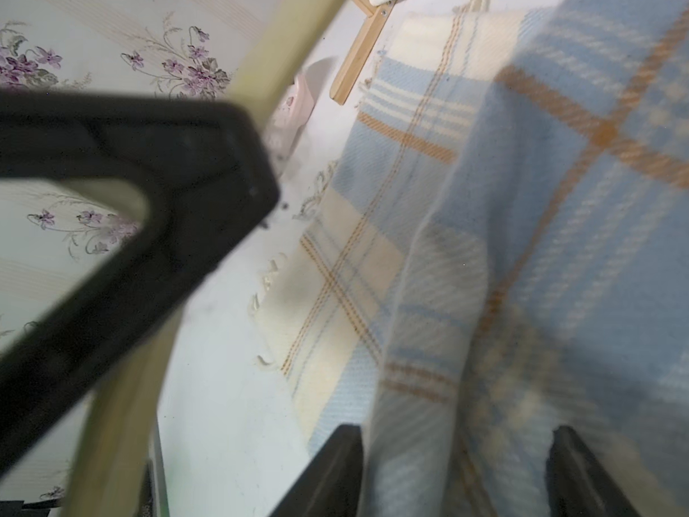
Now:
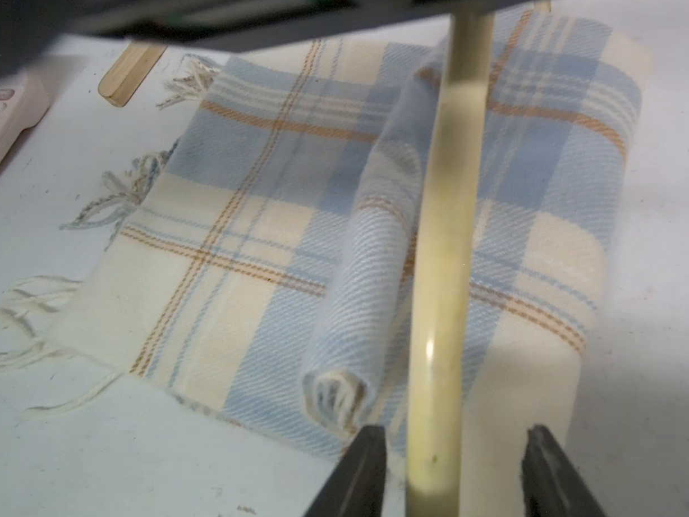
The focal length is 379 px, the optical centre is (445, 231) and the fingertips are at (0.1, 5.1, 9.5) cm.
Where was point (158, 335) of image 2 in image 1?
[296, 345]
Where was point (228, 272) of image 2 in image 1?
[338, 305]
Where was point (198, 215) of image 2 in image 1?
[338, 236]
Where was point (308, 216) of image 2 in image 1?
[397, 265]
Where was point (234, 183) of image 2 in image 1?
[364, 207]
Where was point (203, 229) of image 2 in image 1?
[337, 251]
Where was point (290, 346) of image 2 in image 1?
[350, 416]
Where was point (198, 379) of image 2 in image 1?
[304, 402]
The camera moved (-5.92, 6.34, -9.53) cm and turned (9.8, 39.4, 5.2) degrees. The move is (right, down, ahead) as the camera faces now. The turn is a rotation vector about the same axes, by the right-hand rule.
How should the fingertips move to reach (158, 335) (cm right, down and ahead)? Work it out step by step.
In image 1: (296, 345)
Lens distortion: small
Without the rotation = (296, 345) rotated by (-9.8, -39.4, -5.2) degrees = (-267, 628)
Parallax in x = -267 - 158 = -425 px
Pixels from centre = -267 - 445 = -712 px
Depth = (focal length * move right - pixels from centre * move ahead) / parallax = (379 * (-5.92) - (-712) * (-9.53)) / (-425) = (-2243.68 - 6785.36) / (-425) = -9029.04 / (-425) = 21.2 cm
Right of the camera: about -16.1 cm
Down from the camera: about 5.5 cm
From the fingertips = (right, down, depth) - fingertips = (-16.1, 5.5, 21.2) - (0.1, 5.1, 9.5) = (-16.2, 0.4, 11.7) cm
If I closed now, would that point be between the fingertips? no
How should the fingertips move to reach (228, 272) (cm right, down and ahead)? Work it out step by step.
In image 1: (338, 305)
Lens distortion: small
Without the rotation = (338, 305) rotated by (-9.8, -39.4, -5.2) degrees = (-111, 495)
Parallax in x = -111 - 228 = -339 px
Pixels from centre = -111 - 445 = -556 px
Depth = (focal length * move right - pixels from centre * move ahead) / parallax = (379 * (-5.92) - (-556) * (-9.53)) / (-339) = (-2243.68 - 5298.68) / (-339) = -7542.36 / (-339) = 22.2 cm
Right of the camera = (x - centre x) * depth / focal length = (228 - 445) * 22.2 / 379 = -12.7 cm
Down from the camera = (y - centre y) * depth / focal length = (272 - 231) * 22.2 / 379 = 2.4 cm
From the fingertips = (right, down, depth) - fingertips = (-12.7, 2.4, 22.2) - (0.1, 5.1, 9.5) = (-12.8, -2.7, 12.7) cm
If I closed now, would that point be between the fingertips? no
